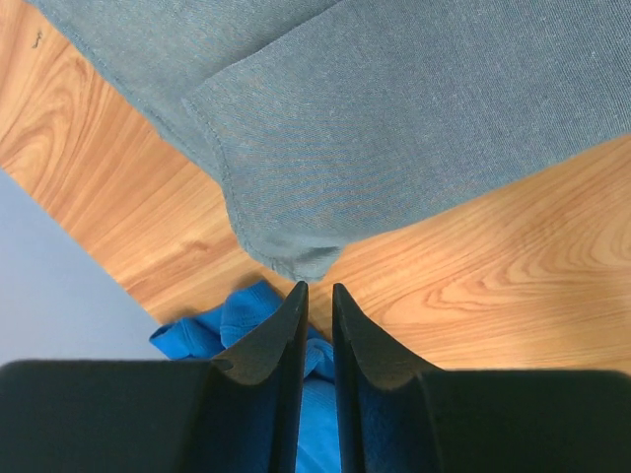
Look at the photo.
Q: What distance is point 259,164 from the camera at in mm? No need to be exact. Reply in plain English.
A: That's 156 mm.
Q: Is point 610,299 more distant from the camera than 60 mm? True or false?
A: true
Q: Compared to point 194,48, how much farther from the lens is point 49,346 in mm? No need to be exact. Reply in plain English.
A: Estimated 150 mm.
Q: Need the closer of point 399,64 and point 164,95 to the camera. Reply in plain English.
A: Point 399,64, I think.
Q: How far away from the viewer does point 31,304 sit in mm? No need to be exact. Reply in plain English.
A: 304 mm or so.
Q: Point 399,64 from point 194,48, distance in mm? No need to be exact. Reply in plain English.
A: Around 84 mm.
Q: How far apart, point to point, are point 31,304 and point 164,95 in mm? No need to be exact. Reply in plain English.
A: ~243 mm
